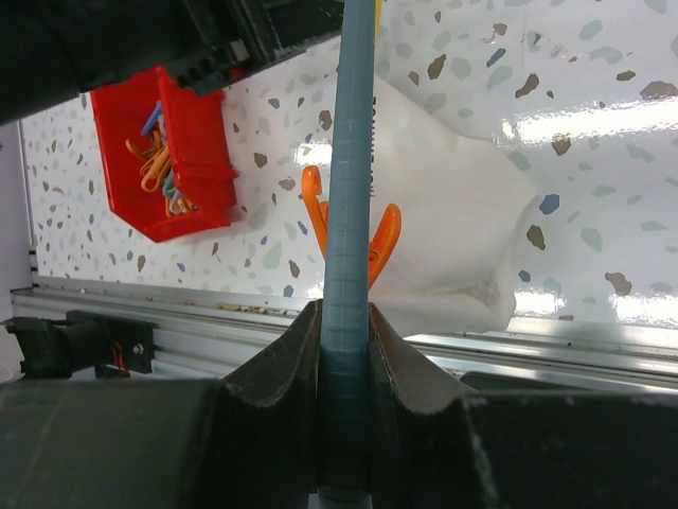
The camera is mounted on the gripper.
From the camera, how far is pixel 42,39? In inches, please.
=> 6.7 in
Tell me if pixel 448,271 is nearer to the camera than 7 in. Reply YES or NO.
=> NO
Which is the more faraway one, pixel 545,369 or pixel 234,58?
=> pixel 545,369
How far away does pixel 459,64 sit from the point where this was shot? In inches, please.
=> 12.9 in
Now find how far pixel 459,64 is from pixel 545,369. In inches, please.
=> 9.8 in
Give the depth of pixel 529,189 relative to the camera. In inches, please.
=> 12.0 in
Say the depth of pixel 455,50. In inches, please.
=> 12.9 in
